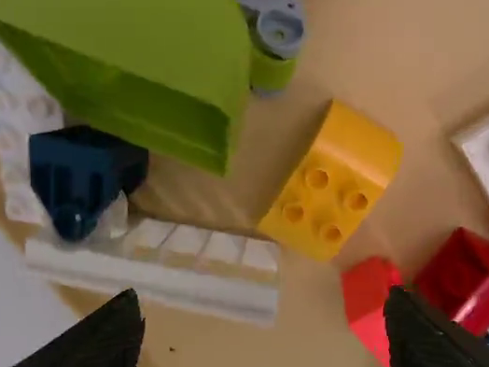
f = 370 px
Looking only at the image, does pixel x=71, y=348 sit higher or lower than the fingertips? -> Lower.
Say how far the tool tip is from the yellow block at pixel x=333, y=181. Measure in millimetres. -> 54 millimetres.
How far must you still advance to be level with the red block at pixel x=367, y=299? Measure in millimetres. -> 40 millimetres.
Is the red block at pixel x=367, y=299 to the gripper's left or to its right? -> Right.
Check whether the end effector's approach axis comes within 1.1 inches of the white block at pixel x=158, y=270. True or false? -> False.
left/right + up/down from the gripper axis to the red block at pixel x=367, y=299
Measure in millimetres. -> Right by 42 millimetres / down by 37 millimetres.
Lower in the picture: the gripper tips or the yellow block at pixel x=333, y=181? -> The gripper tips.
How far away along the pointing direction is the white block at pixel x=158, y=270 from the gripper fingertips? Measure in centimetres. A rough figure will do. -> 3 centimetres.
